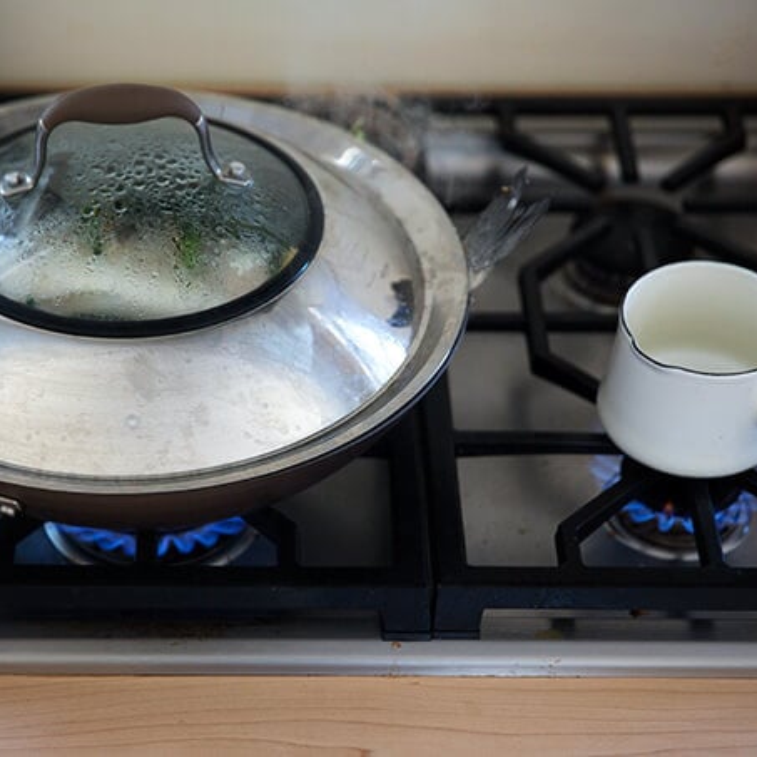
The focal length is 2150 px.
How long is the lit burner flame at x=162, y=545, as best you can tell?

Approx. 9.7 centimetres

how long the gas burner at x=162, y=548 in real life

Approx. 10.2 centimetres

camera to the gas burner at x=162, y=548 distance pls

Approx. 109.3 centimetres

What's the distance from my viewpoint to the glass lid at x=126, y=219?

Approx. 101.3 centimetres

